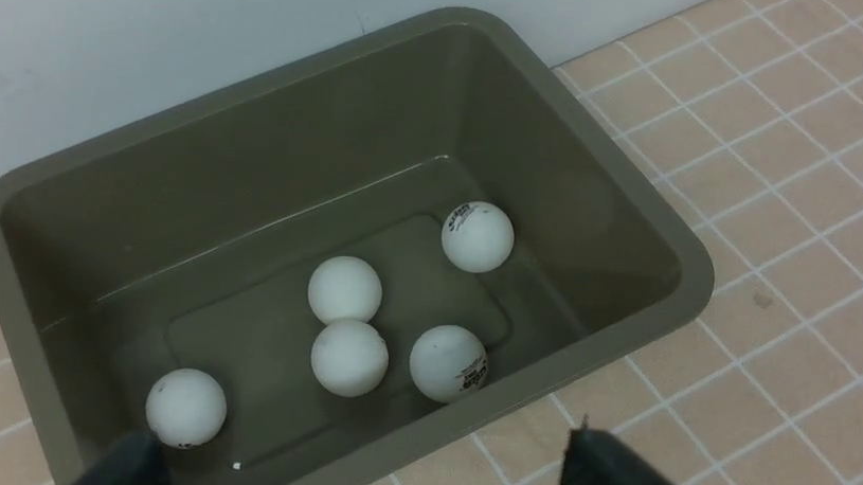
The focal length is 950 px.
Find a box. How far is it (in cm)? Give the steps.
Pixel: (676, 290)
Edges: (30, 408), (596, 122)
Size in the image = sqrt((596 - 30)^2 + (408 - 122)^2) = 634 px
Actual size ≈ 30.8 cm
Depth = focal length * actual size / size in the image = 950 * 30.8 / 634 = 46.2 cm
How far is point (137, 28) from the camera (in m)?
0.451
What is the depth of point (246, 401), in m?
0.511
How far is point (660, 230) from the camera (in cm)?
45.7
